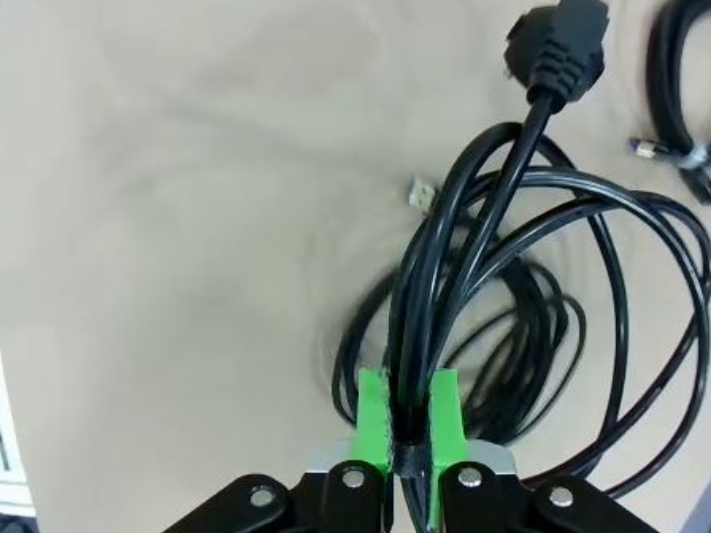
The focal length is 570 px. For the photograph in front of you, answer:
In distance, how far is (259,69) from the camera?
0.242 m

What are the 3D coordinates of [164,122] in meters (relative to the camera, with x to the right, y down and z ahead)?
(-0.086, -0.064, 0.241)

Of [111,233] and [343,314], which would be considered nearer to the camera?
[111,233]

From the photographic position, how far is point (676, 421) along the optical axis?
414 mm

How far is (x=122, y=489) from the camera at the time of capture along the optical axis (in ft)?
1.026

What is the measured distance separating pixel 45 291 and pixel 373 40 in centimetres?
19.9

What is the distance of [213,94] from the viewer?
0.792 ft

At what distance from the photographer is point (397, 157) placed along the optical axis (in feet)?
0.895

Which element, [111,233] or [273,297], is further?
[273,297]

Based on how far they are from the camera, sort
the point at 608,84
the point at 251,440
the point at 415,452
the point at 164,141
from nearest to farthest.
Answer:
the point at 415,452 → the point at 164,141 → the point at 608,84 → the point at 251,440

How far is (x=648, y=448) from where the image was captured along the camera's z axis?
0.417 m

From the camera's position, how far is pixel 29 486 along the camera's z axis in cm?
29.8

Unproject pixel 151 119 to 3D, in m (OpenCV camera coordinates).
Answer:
(-0.092, -0.065, 0.239)

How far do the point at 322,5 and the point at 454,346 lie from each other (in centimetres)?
19.9

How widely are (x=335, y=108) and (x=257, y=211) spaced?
0.060 metres

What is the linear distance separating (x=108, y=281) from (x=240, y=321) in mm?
70

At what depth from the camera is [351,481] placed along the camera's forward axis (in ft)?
0.324

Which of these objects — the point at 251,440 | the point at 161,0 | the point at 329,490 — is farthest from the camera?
the point at 251,440

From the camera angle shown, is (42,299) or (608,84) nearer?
(42,299)

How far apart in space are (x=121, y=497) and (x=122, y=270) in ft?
0.504

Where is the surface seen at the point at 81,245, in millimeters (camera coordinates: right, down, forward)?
(-131, -10, 253)

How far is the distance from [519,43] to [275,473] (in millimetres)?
278

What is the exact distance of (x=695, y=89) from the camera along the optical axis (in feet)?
0.969
